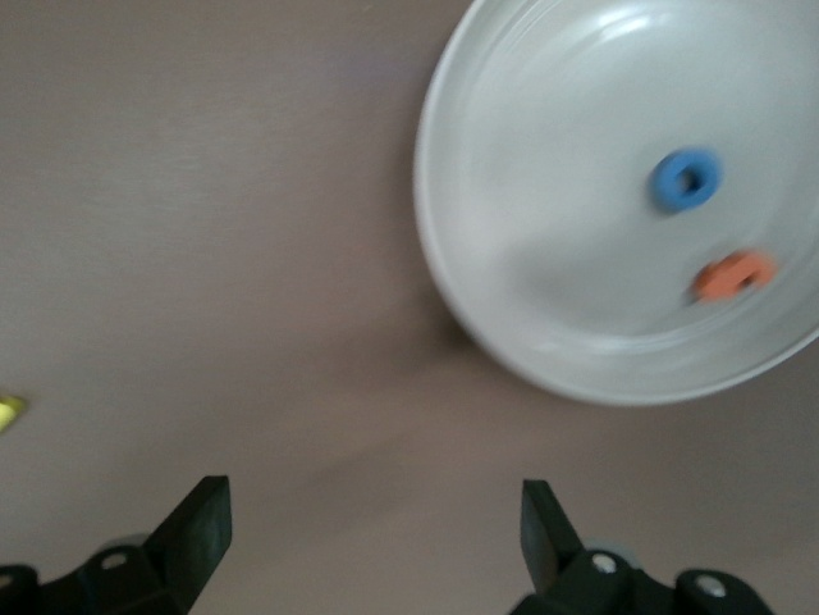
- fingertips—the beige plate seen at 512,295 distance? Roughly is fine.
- Approximately 11 cm.
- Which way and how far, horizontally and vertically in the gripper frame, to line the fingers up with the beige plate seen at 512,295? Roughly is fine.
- Right by 6 cm / up by 6 cm.
